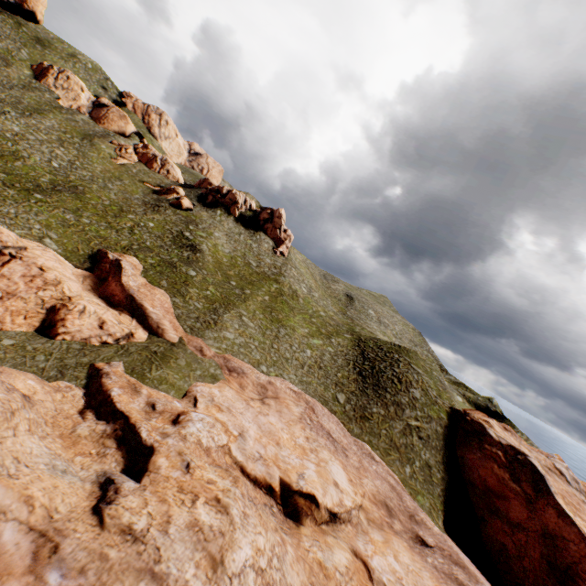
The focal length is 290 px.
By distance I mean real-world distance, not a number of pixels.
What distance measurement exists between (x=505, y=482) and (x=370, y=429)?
572 inches

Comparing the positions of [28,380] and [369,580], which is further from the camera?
[28,380]

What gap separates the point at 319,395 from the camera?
34.2 meters

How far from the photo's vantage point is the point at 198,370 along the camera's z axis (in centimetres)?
2733

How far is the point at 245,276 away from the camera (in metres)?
50.9

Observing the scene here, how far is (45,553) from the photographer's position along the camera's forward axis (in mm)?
10039

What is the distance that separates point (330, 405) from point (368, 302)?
164 ft

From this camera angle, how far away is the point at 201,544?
12016 mm

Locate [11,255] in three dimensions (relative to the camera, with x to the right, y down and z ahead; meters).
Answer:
(-26.14, -3.44, 27.20)

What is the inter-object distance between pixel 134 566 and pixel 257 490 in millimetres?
8963

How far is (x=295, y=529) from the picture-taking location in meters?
17.3

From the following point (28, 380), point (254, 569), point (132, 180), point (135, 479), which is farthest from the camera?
point (132, 180)

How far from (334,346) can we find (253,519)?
3163 centimetres

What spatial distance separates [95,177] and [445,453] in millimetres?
71713

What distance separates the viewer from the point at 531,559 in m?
25.5

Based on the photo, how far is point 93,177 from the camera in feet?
181

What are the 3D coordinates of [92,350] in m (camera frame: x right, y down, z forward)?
(-17.11, 4.87, 24.94)

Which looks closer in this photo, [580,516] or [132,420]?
[132,420]

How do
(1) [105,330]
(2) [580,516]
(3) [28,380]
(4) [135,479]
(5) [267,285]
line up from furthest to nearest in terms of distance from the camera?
(5) [267,285], (2) [580,516], (1) [105,330], (3) [28,380], (4) [135,479]

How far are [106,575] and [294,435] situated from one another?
1613 cm

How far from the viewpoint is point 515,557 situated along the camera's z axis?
26.2m

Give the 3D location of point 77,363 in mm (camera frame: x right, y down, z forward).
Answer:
(-17088, 5551, 23219)

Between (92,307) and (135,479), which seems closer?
(135,479)
